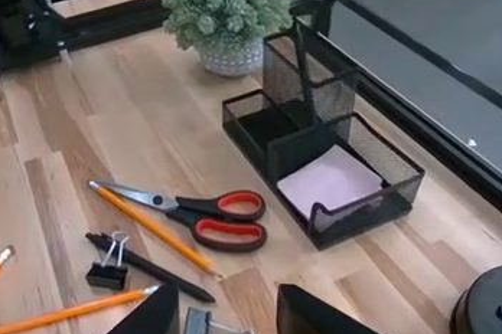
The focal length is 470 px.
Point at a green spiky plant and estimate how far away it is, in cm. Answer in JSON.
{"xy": [222, 13], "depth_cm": 52.8}
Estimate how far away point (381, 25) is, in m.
2.31
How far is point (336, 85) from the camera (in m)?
0.44
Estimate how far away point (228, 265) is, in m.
0.42
